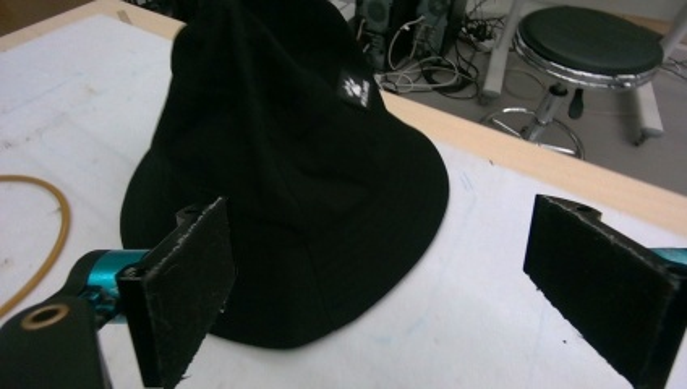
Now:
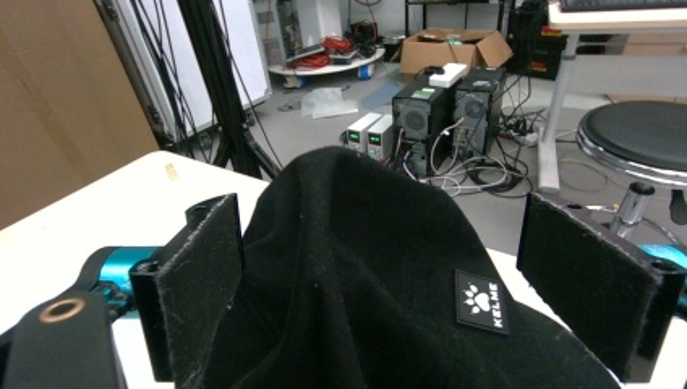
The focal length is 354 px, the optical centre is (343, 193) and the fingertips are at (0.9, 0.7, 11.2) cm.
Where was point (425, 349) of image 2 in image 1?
[295, 73]
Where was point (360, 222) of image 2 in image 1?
[269, 13]
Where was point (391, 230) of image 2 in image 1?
[293, 27]
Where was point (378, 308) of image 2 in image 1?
[271, 50]
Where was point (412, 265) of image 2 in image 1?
[310, 57]
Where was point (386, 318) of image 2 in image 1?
[275, 55]
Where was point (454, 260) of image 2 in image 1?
[342, 63]
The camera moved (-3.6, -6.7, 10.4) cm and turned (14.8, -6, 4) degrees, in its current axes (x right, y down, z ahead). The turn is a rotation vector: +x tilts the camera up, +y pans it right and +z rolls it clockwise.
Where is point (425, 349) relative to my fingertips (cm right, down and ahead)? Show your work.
Match in image 1: (295, 73)
Lens distortion: small
Corrected for the turn = (295, 73) rotated by (-14.8, 6, -4) degrees = (329, 171)
Parallax in y = 171 - 349 = -178 px
Pixels from centre = 171 - 193 = -22 px
Depth = (focal length · move down - pixels from centre · move ahead) / parallax = (354 · (-6.7) - (-22) · 10.4) / (-178) = (-2371.8 - (-228.8)) / (-178) = -2143 / (-178) = 12.0 cm
Right of the camera = (x - centre x) · depth / focal length = (425 - 343) · 12.0 / 354 = 2.8 cm
Down from the camera = (y - centre y) · depth / focal length = (349 - 193) · 12.0 / 354 = 5.3 cm
From the fingertips = (right, down, depth) - fingertips = (2.8, 5.3, 12.0) - (0.9, 0.7, 11.2) = (1.9, 4.6, 0.8) cm
Is that point where the fingertips would close? no
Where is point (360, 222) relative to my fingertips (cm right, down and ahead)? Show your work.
Match in image 1: (269, 13)
Lens distortion: small
Corrected for the turn = (269, 13) rotated by (-14.8, 6, -4) degrees = (304, 122)
Parallax in y = 122 - 222 = -100 px
Pixels from centre = 122 - 193 = -71 px
Depth = (focal length · move down - pixels from centre · move ahead) / parallax = (354 · (-6.7) - (-71) · 10.4) / (-100) = (-2371.8 - (-738.4)) / (-100) = -1633.4 / (-100) = 16.3 cm
Right of the camera = (x - centre x) · depth / focal length = (360 - 343) · 16.3 / 354 = 0.8 cm
Down from the camera = (y - centre y) · depth / focal length = (222 - 193) · 16.3 / 354 = 1.3 cm
From the fingertips = (right, down, depth) - fingertips = (0.8, 1.3, 16.3) - (0.9, 0.7, 11.2) = (-0.1, 0.6, 5.1) cm
Is that point where the fingertips would close? no
